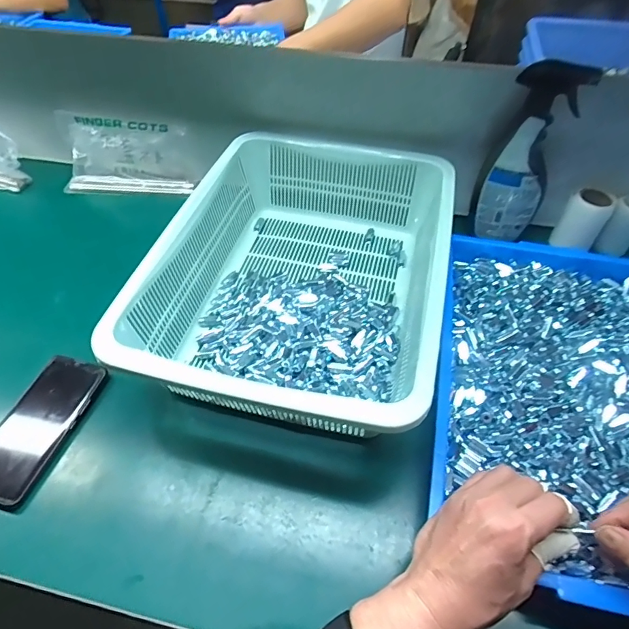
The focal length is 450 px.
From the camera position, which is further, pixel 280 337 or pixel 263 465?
pixel 280 337

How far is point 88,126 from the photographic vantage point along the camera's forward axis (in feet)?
2.355

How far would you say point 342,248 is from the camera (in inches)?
26.38

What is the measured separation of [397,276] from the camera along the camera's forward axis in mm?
633

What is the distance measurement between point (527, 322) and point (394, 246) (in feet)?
0.775

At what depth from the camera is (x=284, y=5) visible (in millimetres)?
1223

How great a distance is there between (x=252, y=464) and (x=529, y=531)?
262 millimetres

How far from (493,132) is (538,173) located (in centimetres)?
8.3

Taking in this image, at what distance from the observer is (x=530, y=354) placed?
0.496 m

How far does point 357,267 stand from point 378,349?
0.161 metres

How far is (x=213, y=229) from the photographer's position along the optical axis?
0.608 m

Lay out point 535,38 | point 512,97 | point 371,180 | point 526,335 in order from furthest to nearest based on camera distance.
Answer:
point 535,38, point 371,180, point 512,97, point 526,335

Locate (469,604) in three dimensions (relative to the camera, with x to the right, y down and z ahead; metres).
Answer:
(0.106, 0.199, 0.308)

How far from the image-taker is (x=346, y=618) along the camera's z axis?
33.9 cm

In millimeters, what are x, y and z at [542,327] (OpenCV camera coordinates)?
(256, 15, 503)

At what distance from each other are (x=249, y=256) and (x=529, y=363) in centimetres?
39.6

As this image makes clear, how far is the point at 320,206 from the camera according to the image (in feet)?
2.342

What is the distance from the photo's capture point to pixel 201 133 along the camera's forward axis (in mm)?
825

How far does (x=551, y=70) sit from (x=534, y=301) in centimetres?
26.4

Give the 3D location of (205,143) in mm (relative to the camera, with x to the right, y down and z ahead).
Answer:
(-201, -314, 826)

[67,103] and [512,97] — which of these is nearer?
[512,97]

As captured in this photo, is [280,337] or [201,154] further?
[201,154]

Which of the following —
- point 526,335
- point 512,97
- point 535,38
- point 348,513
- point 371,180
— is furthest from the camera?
point 535,38
